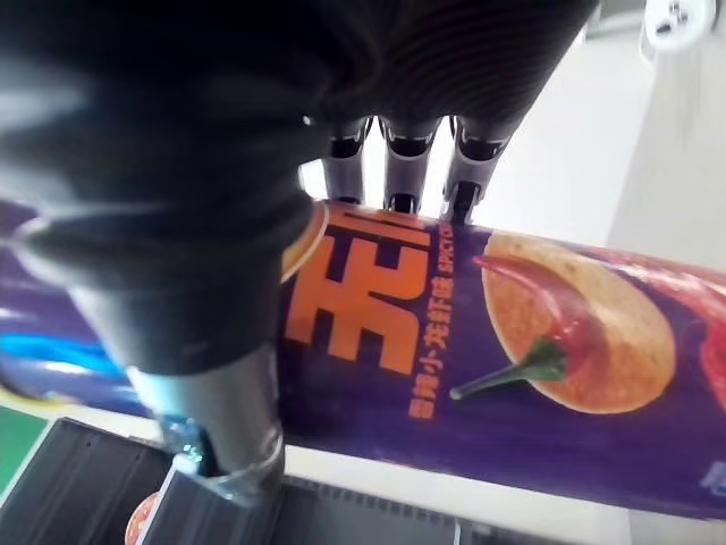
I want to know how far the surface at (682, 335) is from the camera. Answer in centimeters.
9.0 centimeters, roughly.
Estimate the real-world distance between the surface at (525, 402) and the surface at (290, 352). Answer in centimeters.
Estimated: 5.9 centimeters.
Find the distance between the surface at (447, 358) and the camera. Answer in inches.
About 3.4 inches from the camera.
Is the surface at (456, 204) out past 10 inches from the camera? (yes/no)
no
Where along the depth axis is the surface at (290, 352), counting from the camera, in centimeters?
Around 8.5 centimeters.
